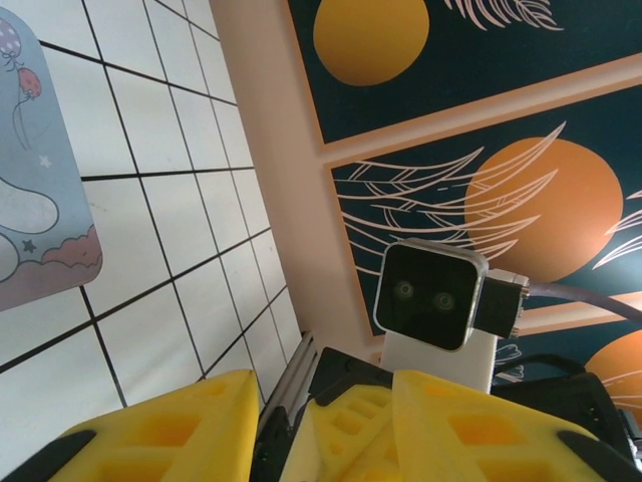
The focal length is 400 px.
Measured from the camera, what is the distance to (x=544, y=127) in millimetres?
595

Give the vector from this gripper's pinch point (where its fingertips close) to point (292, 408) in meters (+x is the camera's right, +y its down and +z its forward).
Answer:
(-0.039, 0.201, 0.470)

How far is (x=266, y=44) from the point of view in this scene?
2.132 feet

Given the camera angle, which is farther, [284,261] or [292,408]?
[284,261]

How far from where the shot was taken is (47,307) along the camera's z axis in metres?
0.25

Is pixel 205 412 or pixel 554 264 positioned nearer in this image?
pixel 205 412

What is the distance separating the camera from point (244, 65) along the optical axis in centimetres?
65.1

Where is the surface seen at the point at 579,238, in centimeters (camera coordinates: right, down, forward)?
(41.0, -0.7, 61.9)

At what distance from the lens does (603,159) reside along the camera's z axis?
588mm

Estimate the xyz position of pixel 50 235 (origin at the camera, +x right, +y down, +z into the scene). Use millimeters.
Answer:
(-120, -3, 175)

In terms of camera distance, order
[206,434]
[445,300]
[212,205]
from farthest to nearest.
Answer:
[212,205] > [445,300] > [206,434]

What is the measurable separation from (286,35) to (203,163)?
304mm

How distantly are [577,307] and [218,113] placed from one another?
647 mm

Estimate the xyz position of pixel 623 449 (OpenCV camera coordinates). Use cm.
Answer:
(14.8, 10.0, 19.1)

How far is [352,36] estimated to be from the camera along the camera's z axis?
625 millimetres

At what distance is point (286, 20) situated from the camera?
2.097ft

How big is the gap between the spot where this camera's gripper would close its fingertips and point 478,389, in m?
0.11

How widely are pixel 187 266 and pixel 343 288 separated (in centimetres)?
35.8

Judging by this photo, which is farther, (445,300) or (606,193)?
(606,193)

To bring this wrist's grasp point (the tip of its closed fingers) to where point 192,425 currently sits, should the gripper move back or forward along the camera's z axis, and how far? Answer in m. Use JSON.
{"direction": "back", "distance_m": 0.024}

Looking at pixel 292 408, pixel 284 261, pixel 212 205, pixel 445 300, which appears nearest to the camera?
pixel 445 300

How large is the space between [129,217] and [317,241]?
39.5cm

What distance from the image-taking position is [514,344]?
687mm

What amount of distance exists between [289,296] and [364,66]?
392mm

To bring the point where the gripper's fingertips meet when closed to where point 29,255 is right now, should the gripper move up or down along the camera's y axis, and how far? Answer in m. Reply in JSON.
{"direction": "up", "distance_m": 0.029}

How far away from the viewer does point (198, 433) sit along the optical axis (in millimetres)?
64

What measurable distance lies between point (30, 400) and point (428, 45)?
642 millimetres
